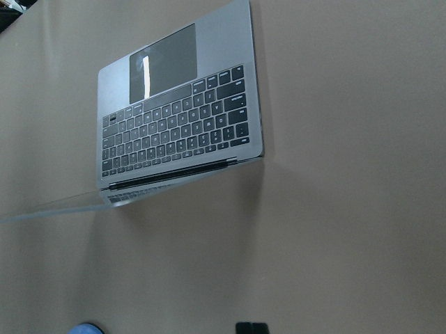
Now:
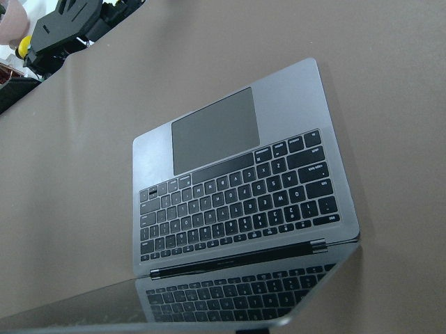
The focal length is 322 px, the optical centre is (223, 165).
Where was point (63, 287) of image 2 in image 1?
[44, 199]
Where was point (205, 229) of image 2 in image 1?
[151, 150]
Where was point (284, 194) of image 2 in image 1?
[212, 120]
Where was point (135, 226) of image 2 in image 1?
[98, 148]
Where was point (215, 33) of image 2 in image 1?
out of view
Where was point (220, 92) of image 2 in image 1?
[172, 27]
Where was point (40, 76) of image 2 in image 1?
[23, 7]
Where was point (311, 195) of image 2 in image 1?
[231, 121]
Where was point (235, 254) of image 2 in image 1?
[172, 170]
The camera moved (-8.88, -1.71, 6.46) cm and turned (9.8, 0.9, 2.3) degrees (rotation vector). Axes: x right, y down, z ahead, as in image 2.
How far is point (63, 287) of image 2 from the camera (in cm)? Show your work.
Same point in image 1: (44, 199)
Lens distortion: small
Corrected for the turn = (44, 199) rotated by (-9.8, -0.9, -2.3) degrees = (33, 265)
Shift in x = 33 - 63 = -30 px
Pixels from centre = 33 - 223 = -190 px
Depth = (focal length × move right - pixels from centre × move ahead) / shift = (322 × (-8.88) - (-190) × 6.46) / (-30) = (-2859.36 - (-1227.4)) / (-30) = -1631.96 / (-30) = 54.4 cm
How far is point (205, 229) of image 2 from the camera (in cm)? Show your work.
Same point in image 1: (151, 150)
Lens distortion: small
Corrected for the turn = (151, 150) rotated by (-9.8, -0.9, -2.3) degrees = (146, 208)
Shift in x = 146 - 205 = -59 px
Pixels from centre = 146 - 223 = -77 px
Depth = (focal length × move right - pixels from centre × move ahead) / shift = (322 × (-8.88) - (-77) × 6.46) / (-59) = (-2859.36 - (-497.42)) / (-59) = -2361.94 / (-59) = 40.0 cm
